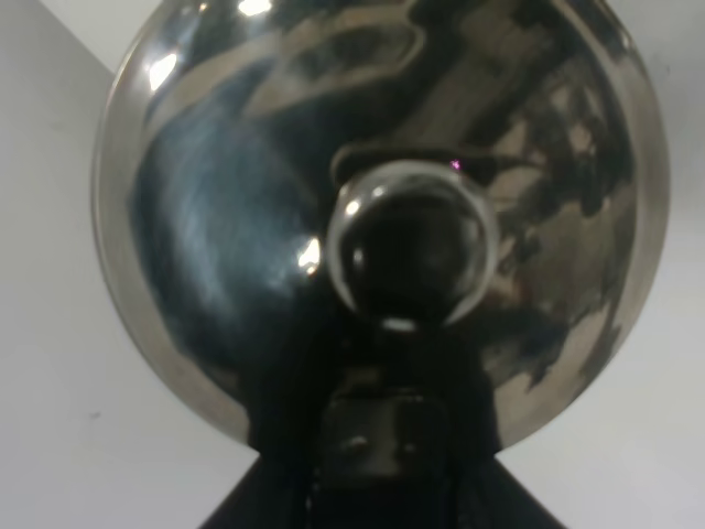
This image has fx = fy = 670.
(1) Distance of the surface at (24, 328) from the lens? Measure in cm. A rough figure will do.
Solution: 31 cm.
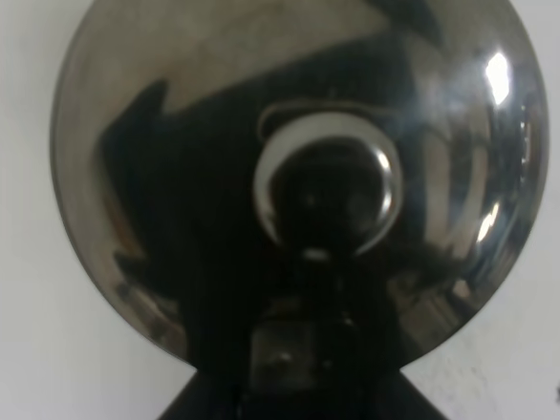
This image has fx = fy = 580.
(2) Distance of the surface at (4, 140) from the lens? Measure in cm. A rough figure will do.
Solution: 26 cm.
